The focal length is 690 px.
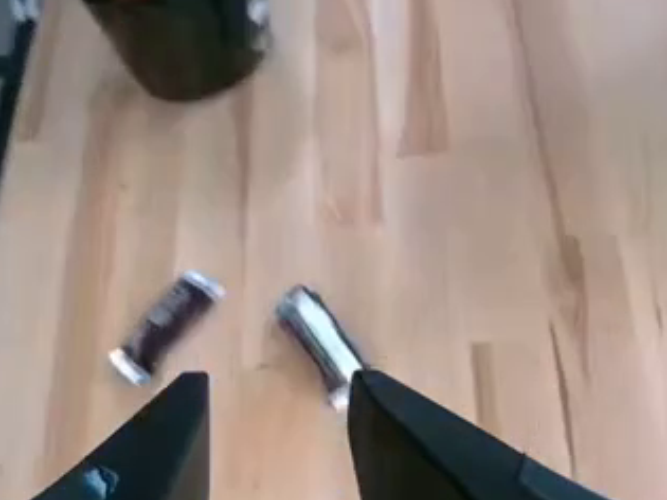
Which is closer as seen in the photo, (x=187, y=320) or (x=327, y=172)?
(x=187, y=320)

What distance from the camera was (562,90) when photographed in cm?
47.6

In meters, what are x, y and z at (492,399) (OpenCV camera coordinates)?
(0.084, 0.081, 0.383)

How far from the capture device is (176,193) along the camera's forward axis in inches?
18.26

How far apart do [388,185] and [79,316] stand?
21.6cm

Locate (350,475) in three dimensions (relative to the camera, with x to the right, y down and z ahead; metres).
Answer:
(0.008, 0.121, 0.368)

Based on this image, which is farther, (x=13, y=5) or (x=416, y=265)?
(x=13, y=5)

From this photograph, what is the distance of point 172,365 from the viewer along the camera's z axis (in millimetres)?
404

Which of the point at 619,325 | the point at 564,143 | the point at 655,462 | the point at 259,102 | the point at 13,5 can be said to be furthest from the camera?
the point at 13,5

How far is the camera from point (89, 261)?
44.4cm

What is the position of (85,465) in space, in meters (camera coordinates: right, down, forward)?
(-0.026, 0.023, 0.069)

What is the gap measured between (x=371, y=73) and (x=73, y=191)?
0.742 feet

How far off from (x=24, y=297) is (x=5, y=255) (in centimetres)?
3.9

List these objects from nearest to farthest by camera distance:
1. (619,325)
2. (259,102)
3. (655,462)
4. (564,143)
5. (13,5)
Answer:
1. (655,462)
2. (619,325)
3. (564,143)
4. (259,102)
5. (13,5)

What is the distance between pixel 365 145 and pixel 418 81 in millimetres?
62

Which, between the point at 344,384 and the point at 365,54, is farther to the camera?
the point at 365,54

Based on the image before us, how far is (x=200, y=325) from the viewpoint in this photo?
1.366 feet

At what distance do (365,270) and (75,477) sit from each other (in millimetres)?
362

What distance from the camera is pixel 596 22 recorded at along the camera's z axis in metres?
0.500

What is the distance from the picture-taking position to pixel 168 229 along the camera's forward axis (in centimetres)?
45.1

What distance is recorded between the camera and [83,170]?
48.1 centimetres

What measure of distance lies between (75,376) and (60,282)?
0.069 metres

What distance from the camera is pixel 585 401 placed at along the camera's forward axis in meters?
0.379
